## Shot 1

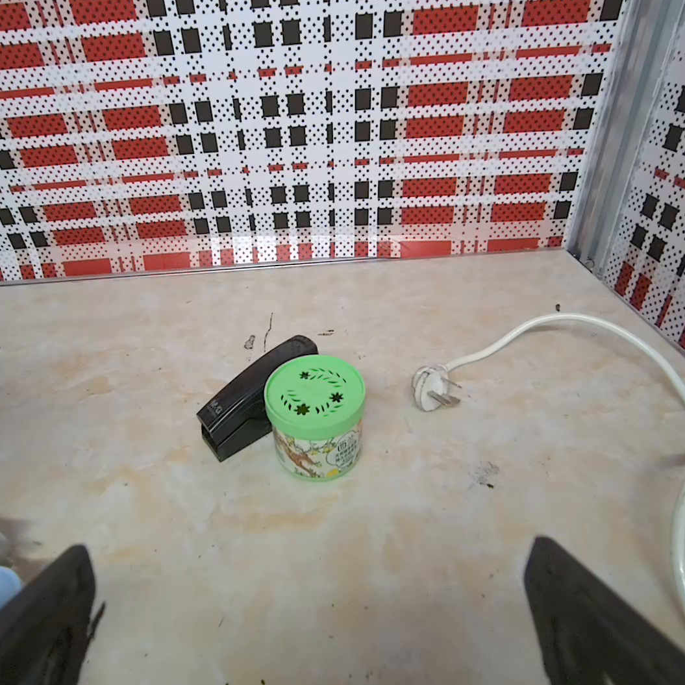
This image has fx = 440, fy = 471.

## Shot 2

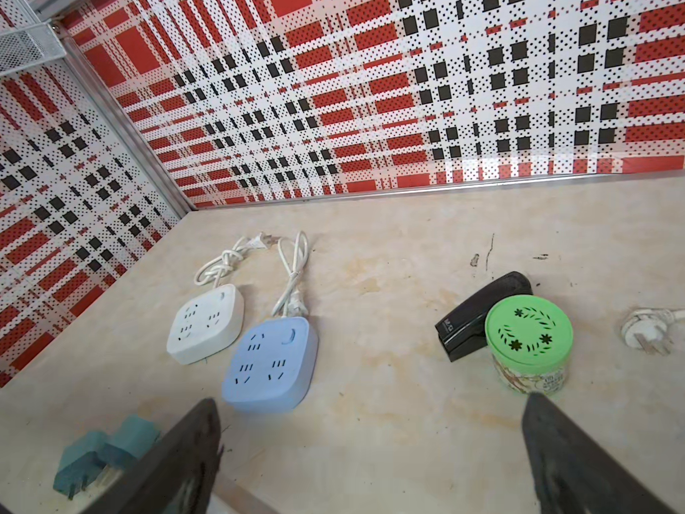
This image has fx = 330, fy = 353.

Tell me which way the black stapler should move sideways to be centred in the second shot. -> Left.
